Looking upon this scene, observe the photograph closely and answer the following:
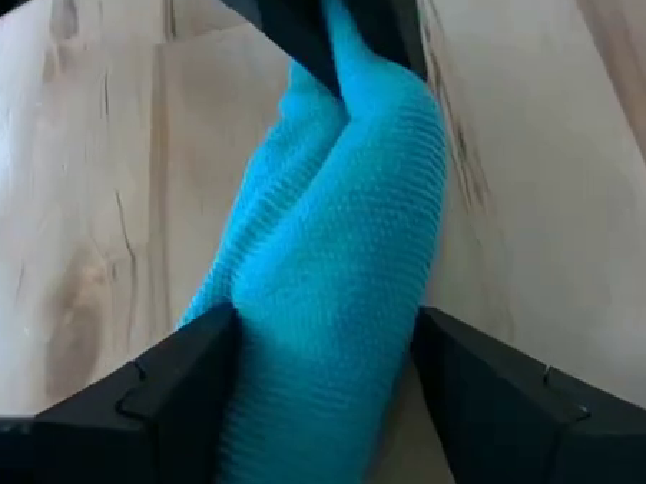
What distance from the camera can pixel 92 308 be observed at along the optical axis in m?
0.117

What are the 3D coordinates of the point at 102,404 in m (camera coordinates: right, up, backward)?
(-0.029, -0.021, -0.058)

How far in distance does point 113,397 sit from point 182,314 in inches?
2.09

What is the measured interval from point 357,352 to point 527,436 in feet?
0.114

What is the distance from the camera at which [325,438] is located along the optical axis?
90 millimetres

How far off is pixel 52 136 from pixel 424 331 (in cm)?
12.3

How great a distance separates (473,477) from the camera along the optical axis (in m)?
0.082

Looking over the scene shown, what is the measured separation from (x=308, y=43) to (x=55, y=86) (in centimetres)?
8.8

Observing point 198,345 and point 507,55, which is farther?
point 507,55

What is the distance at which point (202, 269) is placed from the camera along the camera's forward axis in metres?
0.115

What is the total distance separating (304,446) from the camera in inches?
3.53

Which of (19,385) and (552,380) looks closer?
(552,380)

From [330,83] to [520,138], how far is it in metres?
0.048

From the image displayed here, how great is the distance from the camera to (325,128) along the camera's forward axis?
11.7 cm

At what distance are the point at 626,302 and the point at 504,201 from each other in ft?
0.104

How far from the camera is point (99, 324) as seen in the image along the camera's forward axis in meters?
0.115

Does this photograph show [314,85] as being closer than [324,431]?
No

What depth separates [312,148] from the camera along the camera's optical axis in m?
0.114

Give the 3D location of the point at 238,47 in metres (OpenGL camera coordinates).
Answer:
(-0.025, 0.057, -0.136)

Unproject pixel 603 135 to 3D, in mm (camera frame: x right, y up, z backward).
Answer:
(64, 24, -110)

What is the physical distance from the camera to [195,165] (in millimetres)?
126
